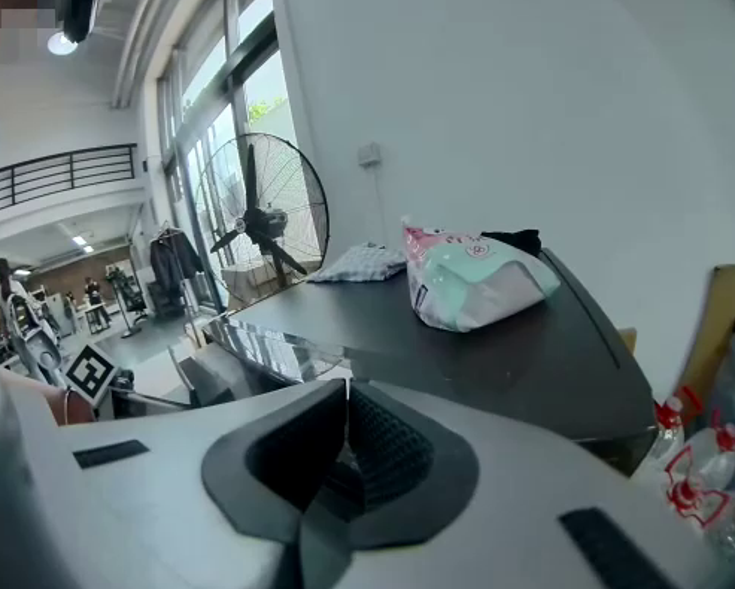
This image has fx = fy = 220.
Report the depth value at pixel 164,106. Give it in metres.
2.179
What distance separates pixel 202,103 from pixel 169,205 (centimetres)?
212.4
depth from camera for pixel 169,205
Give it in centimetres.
284.4
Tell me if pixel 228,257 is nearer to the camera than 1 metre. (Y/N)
N
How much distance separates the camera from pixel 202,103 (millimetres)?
1587
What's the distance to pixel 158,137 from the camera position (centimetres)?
242.3
